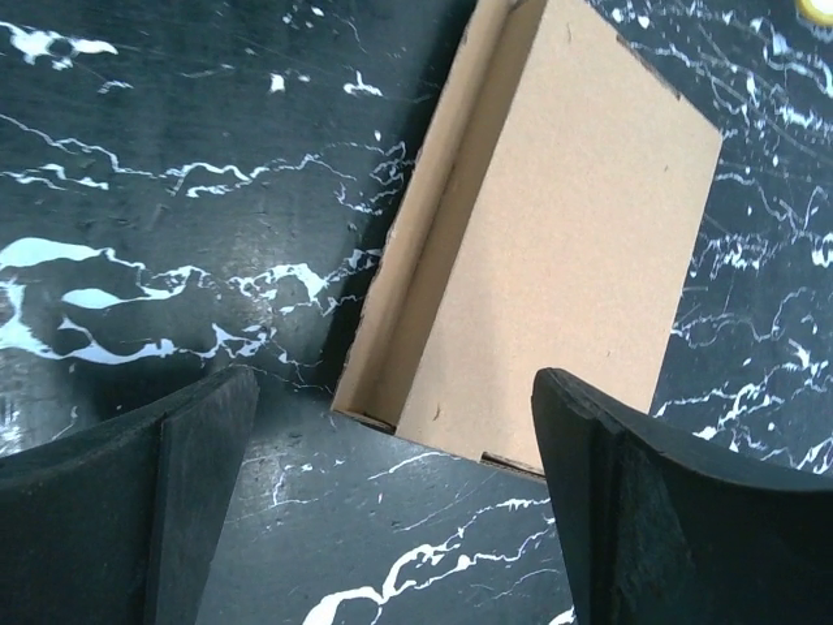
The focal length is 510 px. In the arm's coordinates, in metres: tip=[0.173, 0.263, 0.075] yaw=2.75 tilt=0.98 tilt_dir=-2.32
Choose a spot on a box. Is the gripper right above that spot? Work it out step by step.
Box: pixel (542, 237)
Going straight down, the gripper lands at: (322, 361)
Gap right in the picture ≈ 0.082 m
Gap up in the picture ≈ 0.051 m
Picture right, in the arm's axes = (cos(yaw), sin(yaw)) = (cos(2.75), sin(2.75)) = (-0.924, 0.382)
Picture up, in the arm's axes = (-sin(yaw), cos(yaw)) = (-0.382, -0.924)
Move = gap right * picture right + gap up * picture up = 0.082 * (-0.924, 0.382) + 0.051 * (-0.382, -0.924) = (-0.095, -0.016) m
Target = tip + move = (0.173, 0.263) + (-0.095, -0.016) = (0.078, 0.247) m
Distance to move = sqrt((-0.095)^2 + (-0.016)^2) = 0.096 m
Lined up (within 0.02 m)? 0.096 >= 0.02, so no
